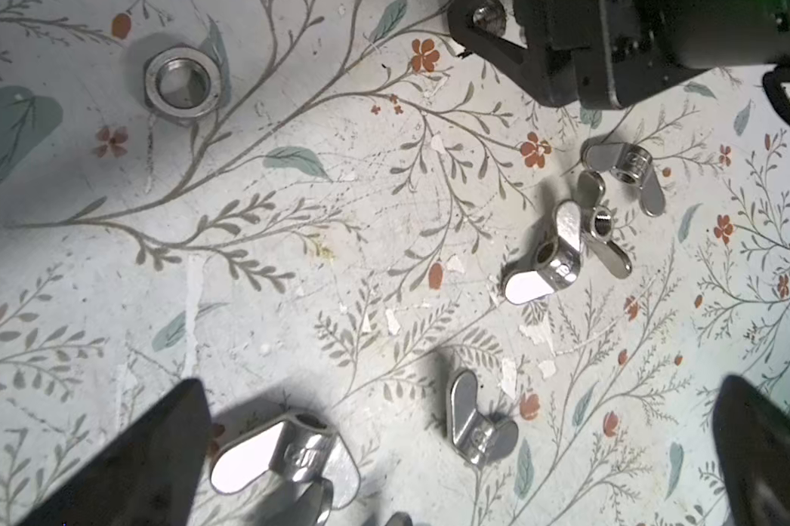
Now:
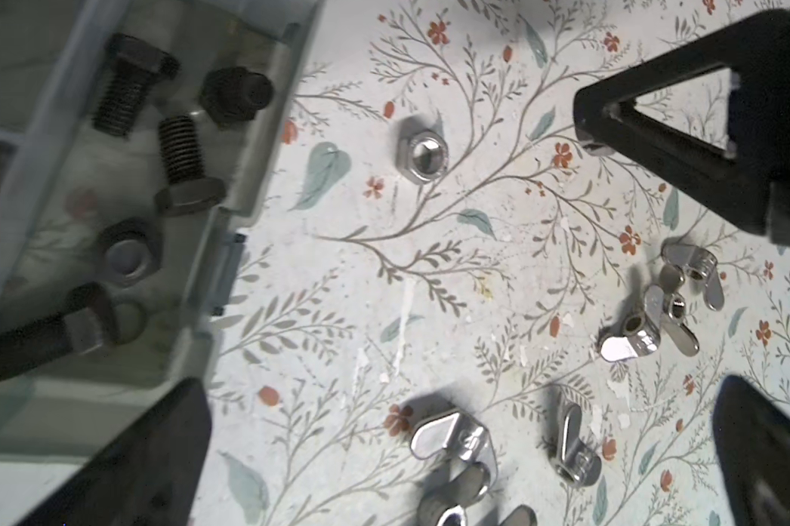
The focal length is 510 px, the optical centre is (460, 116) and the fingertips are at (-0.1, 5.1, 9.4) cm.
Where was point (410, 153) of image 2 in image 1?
[155, 84]
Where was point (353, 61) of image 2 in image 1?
out of view
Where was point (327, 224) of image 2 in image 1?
[31, 205]
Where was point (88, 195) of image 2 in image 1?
out of view
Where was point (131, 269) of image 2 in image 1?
out of view
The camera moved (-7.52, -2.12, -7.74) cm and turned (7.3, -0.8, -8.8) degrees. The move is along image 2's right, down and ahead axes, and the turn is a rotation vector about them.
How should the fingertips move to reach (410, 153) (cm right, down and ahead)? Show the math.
Same point in image 1: (155, 84)
Lens distortion: small
With the camera's turn undone = (155, 84) rotated by (-7.3, 0.8, 8.8) degrees = (170, 104)
Disparity in x = 170 - 410 = -240 px
Pixels from centre = 170 - 460 = -290 px
Depth = (focal length * move right - pixels from centre * move ahead) / disparity = (510 * (-7.52) - (-290) * (-7.74)) / (-240) = (-3835.2 - 2244.6) / (-240) = -6079.8 / (-240) = 25.3 cm
Right of the camera = (x - centre x) * depth / focal length = (410 - 460) * 25.3 / 510 = -2.5 cm
Down from the camera = (y - centre y) * depth / focal length = (153 - 116) * 25.3 / 510 = 1.8 cm
Offset = (right, down, depth) - fingertips = (-2.5, 1.8, 25.3) - (-0.1, 5.1, 9.4) = (-2.4, -3.3, 15.9) cm
Between the fingers? no
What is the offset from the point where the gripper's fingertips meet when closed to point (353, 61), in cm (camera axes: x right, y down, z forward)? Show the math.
Same point in image 1: out of view, so can't triangulate
Estimated depth: about 25.3 cm
Right of the camera: about -5.3 cm
Down from the camera: about -2.5 cm
Offset = (right, down, depth) - fingertips = (-5.3, -2.5, 25.3) - (-0.1, 5.1, 9.4) = (-5.2, -7.6, 15.9) cm
Between the fingers? no
